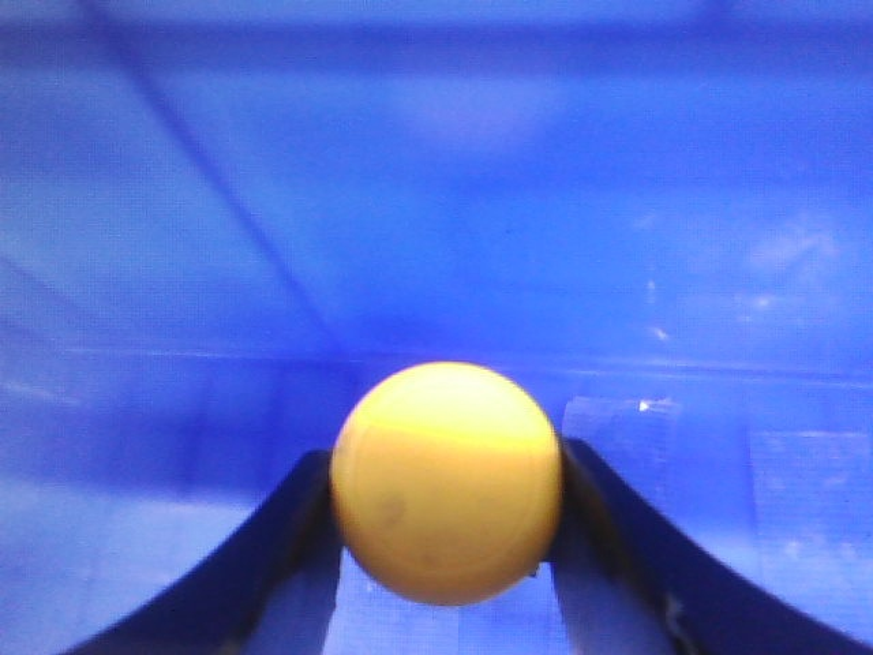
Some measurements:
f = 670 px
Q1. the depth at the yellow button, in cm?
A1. 9.6

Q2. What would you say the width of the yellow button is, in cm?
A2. 3.3

